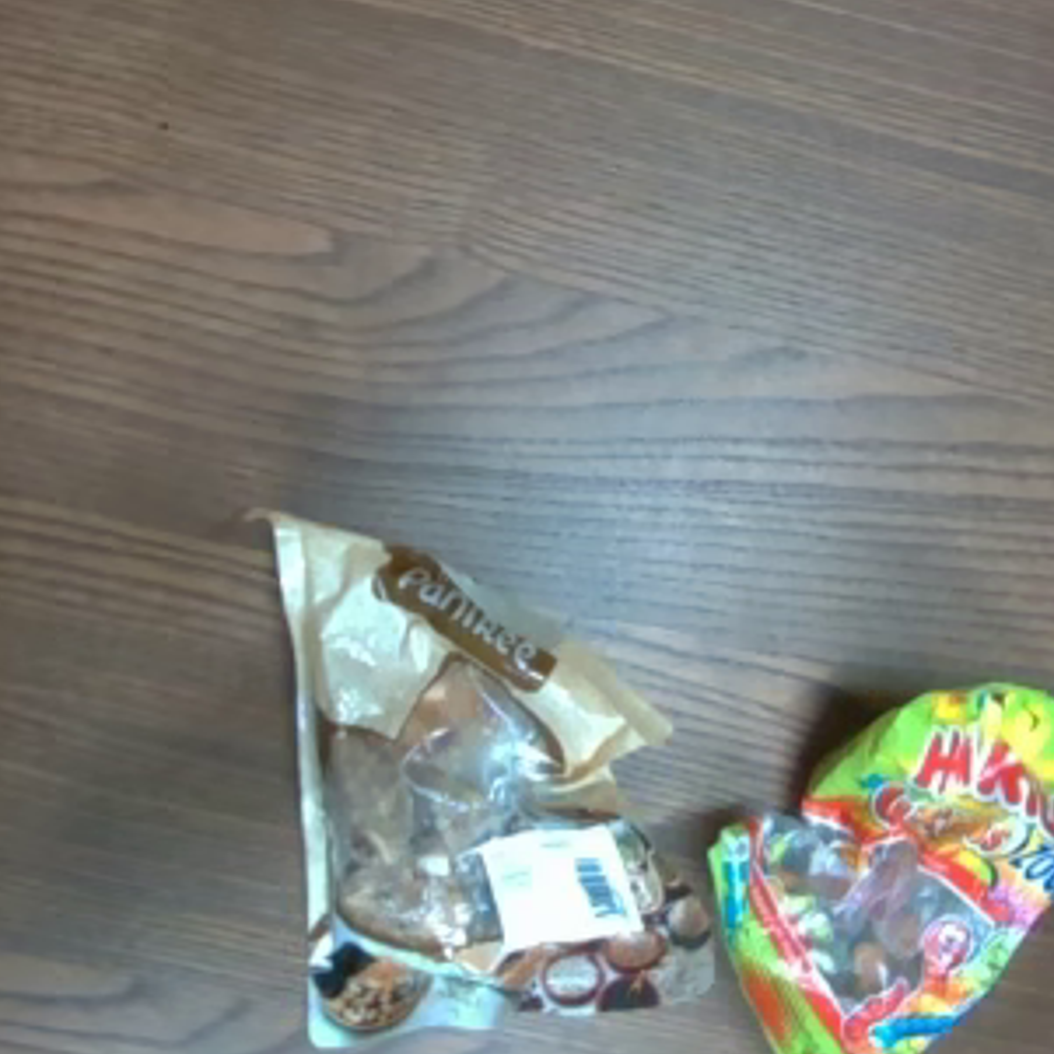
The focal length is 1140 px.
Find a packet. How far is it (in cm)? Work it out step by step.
Pixel: (891, 887)
Edge pixels: (761, 1018), (1045, 699)
Size in the image = sqrt((1045 - 761)^2 + (1018 - 699)^2) = 427 px
True size: about 15.4 cm
Depth = focal length * true size / size in the image = 1140 * 15.4 / 427 = 41.1 cm
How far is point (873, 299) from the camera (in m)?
0.446
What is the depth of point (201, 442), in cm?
42.1
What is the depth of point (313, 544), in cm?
41.8
